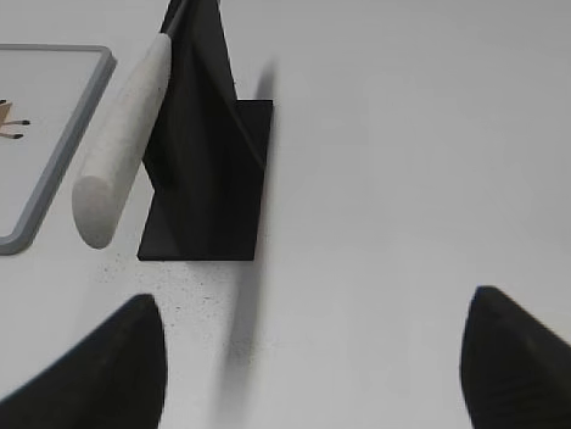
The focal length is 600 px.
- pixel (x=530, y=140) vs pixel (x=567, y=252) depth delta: 6.3 centimetres
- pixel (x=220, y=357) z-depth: 35.9 centimetres
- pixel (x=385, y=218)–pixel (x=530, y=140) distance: 13.3 centimetres
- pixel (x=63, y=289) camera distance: 40.1 centimetres
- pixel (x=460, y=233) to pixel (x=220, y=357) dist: 17.6 centimetres
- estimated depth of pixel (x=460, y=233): 39.7 centimetres
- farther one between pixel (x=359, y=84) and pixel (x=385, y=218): Pixel (x=359, y=84)
